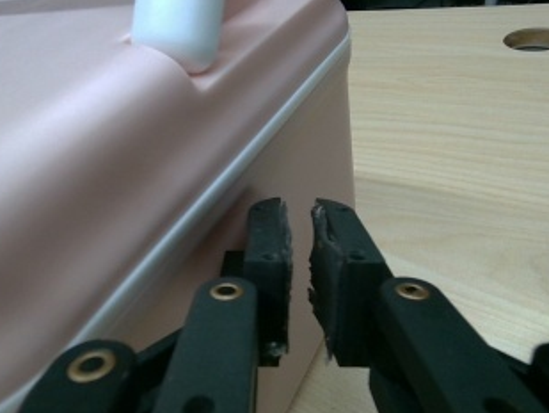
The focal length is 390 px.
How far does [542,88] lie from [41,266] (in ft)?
1.15

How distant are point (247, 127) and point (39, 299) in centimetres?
5.6

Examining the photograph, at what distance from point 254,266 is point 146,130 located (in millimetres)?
33

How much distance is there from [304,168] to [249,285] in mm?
68

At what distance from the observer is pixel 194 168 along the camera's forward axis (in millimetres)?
81

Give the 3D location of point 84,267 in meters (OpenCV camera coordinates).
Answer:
(-0.033, 0.011, 0.065)

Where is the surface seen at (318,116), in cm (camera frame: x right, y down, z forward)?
(1.5, -3.1, 13.2)

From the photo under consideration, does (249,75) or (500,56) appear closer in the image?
(249,75)

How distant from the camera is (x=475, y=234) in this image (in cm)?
21.4

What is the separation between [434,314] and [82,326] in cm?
5.9

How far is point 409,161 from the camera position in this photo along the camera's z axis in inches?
10.54

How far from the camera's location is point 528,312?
0.583 ft

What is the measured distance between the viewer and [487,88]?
31.0 centimetres

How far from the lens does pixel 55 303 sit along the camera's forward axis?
0.205ft

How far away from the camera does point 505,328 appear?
0.17 meters

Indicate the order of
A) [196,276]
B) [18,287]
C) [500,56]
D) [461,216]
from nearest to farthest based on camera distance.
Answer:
[18,287]
[196,276]
[461,216]
[500,56]

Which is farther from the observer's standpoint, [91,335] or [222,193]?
[222,193]

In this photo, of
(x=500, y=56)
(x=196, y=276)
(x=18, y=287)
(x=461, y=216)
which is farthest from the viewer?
(x=500, y=56)

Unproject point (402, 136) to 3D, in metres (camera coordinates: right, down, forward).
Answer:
(0.094, -0.052, 0.288)

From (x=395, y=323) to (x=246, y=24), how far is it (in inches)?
3.29

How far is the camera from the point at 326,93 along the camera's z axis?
0.431ft

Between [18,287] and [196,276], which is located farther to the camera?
[196,276]

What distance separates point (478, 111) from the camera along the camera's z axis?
0.29 m
